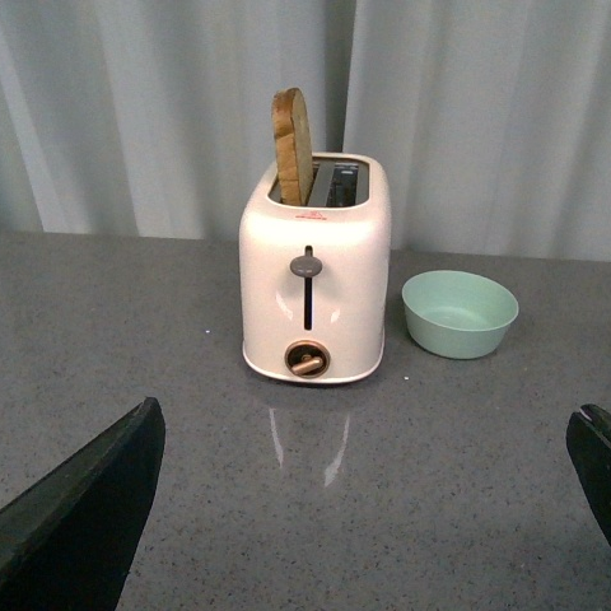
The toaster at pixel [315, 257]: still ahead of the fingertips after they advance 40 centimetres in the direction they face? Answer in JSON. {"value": false}
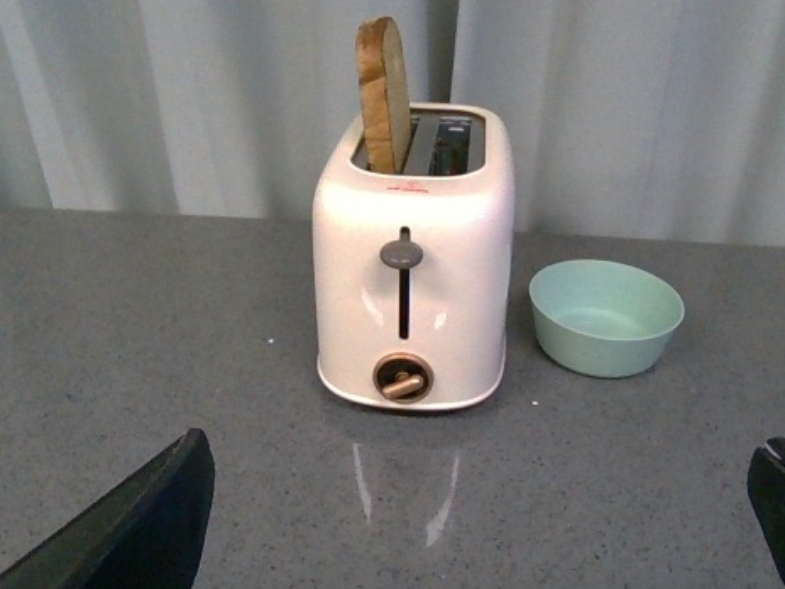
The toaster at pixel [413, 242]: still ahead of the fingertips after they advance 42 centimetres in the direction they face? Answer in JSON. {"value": false}
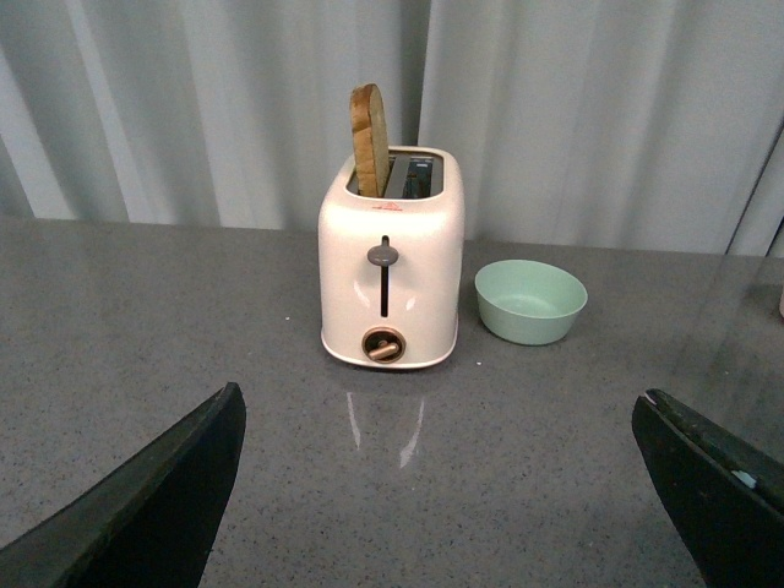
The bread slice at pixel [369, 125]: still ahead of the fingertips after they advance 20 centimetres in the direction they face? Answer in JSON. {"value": true}
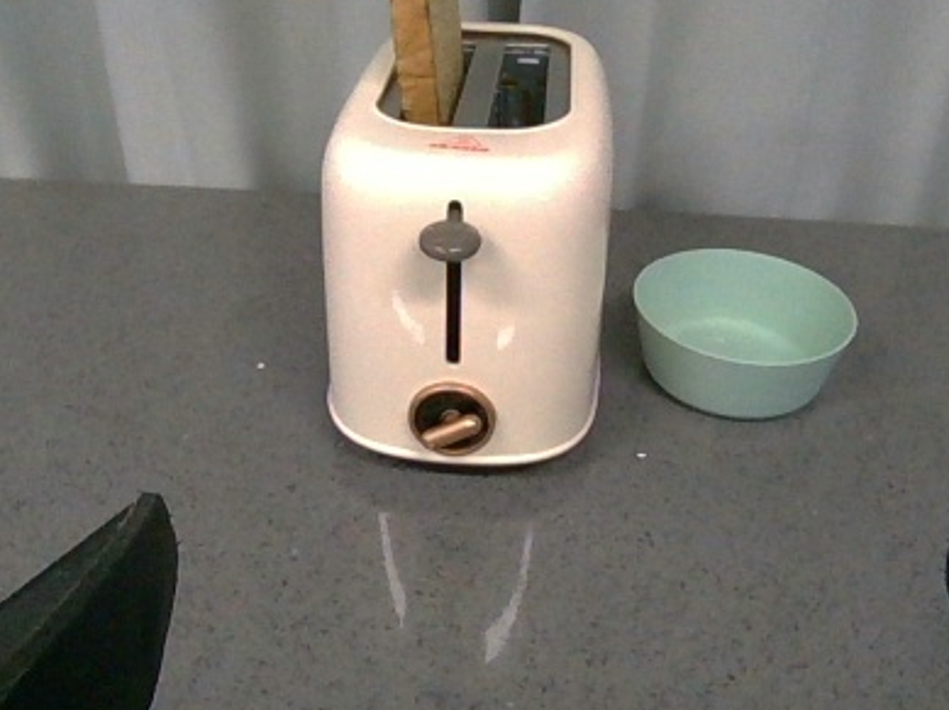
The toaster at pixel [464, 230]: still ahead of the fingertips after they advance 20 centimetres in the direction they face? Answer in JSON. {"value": true}
